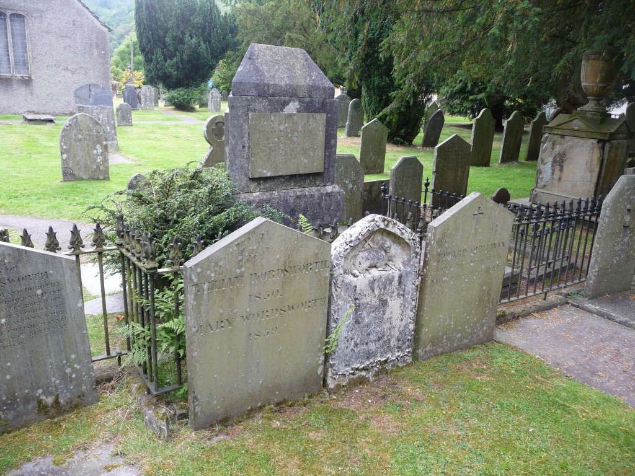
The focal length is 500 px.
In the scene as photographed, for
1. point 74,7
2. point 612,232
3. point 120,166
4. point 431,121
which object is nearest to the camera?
point 612,232

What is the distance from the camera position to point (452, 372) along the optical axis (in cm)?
455

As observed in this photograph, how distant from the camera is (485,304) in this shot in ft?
16.4

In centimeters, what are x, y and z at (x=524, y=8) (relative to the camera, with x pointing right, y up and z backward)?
(287, 318, -697)

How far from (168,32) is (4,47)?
467 inches

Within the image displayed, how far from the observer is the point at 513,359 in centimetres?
482

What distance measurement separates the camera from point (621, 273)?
6.31 m

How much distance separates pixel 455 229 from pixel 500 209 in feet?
1.95

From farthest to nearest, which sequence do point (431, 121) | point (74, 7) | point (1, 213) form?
point (74, 7) > point (431, 121) > point (1, 213)

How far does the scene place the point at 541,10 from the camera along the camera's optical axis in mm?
7504

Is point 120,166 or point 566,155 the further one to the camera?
point 120,166

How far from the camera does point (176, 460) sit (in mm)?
3268

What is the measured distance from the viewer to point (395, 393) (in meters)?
4.20

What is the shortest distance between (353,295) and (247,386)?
1085 millimetres

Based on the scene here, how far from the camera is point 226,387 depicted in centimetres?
362

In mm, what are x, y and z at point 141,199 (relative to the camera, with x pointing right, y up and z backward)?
(-1887, 408, -5383)

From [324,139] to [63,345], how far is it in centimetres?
393

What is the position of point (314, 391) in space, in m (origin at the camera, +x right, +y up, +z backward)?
(-0.02, -1.26, -4.12)

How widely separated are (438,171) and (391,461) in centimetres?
794

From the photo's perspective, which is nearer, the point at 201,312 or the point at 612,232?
the point at 201,312

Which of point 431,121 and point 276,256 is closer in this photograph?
point 276,256

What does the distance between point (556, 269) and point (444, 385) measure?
3.78 m

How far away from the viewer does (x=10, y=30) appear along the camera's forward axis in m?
24.4
